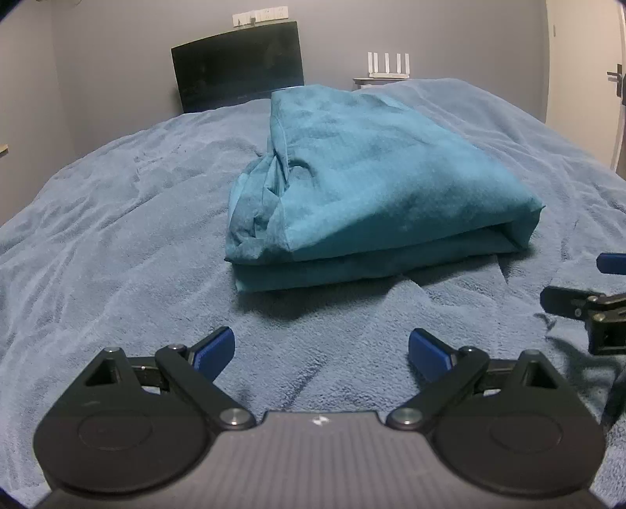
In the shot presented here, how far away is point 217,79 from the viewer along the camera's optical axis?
58.27 inches

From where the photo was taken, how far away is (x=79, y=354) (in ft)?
0.491

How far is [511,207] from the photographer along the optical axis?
0.161 meters

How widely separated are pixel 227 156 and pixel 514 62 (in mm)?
2453

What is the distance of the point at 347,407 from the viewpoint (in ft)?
0.414

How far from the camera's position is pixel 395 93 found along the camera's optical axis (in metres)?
0.735

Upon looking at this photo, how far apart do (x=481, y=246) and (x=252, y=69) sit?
1.815 metres

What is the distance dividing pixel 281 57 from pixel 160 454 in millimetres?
1908

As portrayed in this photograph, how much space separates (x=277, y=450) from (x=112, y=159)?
920mm

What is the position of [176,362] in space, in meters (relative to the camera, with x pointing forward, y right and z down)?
(0.082, -0.047, 0.033)

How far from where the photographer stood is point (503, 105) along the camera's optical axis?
56.2 cm

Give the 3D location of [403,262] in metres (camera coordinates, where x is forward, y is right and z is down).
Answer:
(0.181, 0.054, 0.000)

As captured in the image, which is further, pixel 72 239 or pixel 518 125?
pixel 518 125

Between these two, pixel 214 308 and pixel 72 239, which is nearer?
pixel 214 308

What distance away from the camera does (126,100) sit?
158.4 cm

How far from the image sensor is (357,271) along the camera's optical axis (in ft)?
0.579

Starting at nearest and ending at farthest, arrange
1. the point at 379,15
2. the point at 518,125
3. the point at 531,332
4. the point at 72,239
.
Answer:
the point at 531,332, the point at 72,239, the point at 518,125, the point at 379,15

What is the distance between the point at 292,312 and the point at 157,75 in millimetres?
2237

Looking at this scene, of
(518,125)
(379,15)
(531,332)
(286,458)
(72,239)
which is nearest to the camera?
(286,458)

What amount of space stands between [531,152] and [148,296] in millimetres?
641

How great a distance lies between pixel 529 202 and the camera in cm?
16.1

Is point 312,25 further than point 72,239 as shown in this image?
Yes

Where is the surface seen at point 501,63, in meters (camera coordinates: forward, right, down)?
(1.531, 1.418, -1.546)
